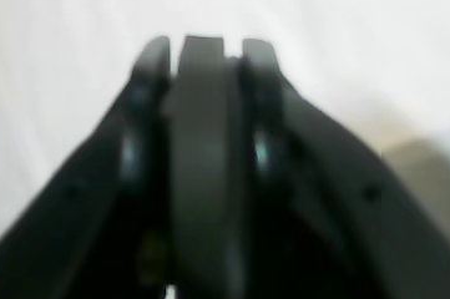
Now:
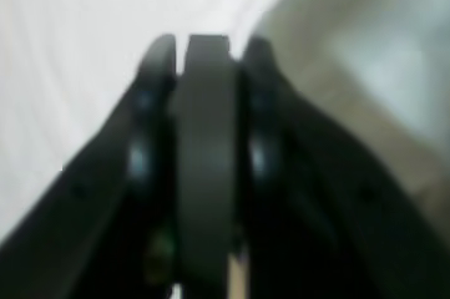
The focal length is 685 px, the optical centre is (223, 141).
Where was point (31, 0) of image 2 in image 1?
[6, 67]
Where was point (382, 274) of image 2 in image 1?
on the gripper
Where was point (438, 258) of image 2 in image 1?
on the gripper
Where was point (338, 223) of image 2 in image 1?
on the gripper
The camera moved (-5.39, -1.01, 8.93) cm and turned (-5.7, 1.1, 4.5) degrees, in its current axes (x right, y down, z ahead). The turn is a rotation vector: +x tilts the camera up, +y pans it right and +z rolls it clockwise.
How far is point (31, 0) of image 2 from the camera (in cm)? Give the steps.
Match in image 1: (6, 67)
Lens distortion: small
Without the rotation = (6, 67) rotated by (5.7, -1.1, -4.5) degrees = (-20, 15)
Shift in x = -20 - 31 = -51 px
Pixels from centre = -20 - 223 = -243 px
Depth = (focal length · move right - pixels from centre · move ahead) / shift = (685 · (-5.39) - (-243) · 8.93) / (-51) = (-3692.15 - (-2169.99)) / (-51) = -1522.16 / (-51) = 29.8 cm
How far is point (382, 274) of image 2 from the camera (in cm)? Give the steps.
Match in image 1: it moves with the camera, so can't triangulate
Depth ≈ 6.8 cm
